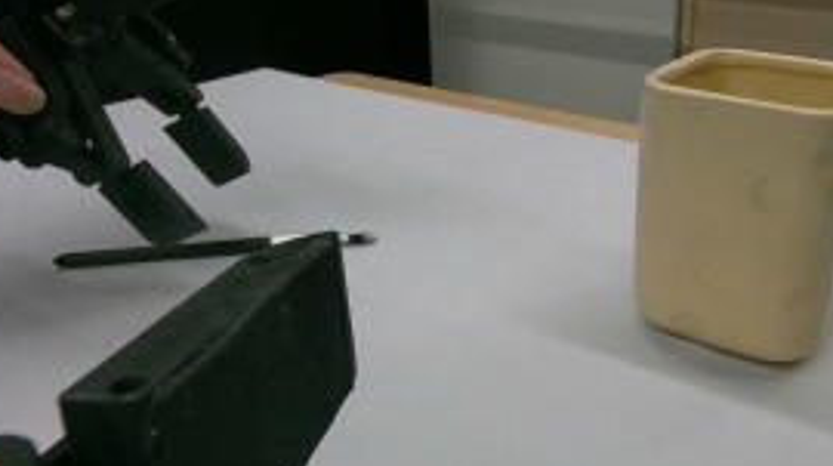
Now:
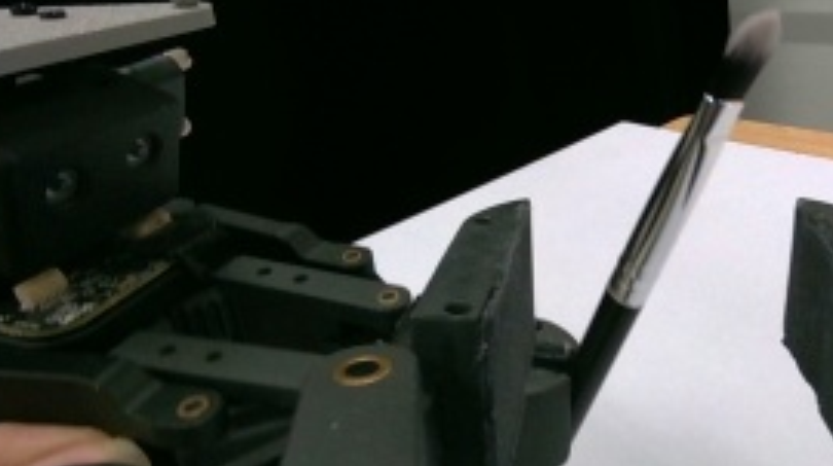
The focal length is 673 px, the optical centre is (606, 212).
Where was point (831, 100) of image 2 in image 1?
[524, 98]
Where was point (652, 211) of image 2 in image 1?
moved
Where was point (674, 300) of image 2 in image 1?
[255, 191]
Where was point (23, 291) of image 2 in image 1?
out of view
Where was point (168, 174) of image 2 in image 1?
moved
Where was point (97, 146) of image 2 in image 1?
moved
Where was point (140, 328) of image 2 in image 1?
out of view
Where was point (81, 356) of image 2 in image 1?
out of view
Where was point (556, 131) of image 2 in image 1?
hidden
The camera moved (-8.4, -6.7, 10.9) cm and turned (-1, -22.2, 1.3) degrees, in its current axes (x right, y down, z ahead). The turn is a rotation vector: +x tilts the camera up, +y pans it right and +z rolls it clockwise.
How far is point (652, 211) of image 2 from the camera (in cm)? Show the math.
In image 1: it moved, so can't triangulate
Depth ≈ 10.8 cm
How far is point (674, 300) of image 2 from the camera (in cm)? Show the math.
In image 1: (255, 191)
Lens distortion: small
Without the rotation = (255, 191) rotated by (1, 22.2, -1.3) degrees = (542, 186)
Shift in x = 542 - 674 = -132 px
Pixels from centre = 542 - 606 = -64 px
Depth = (focal length * move right - pixels from centre * move ahead) / shift = (673 * (-8.4) - (-64) * 10.9) / (-132) = (-5653.2 - (-697.6)) / (-132) = -4955.6 / (-132) = 37.5 cm
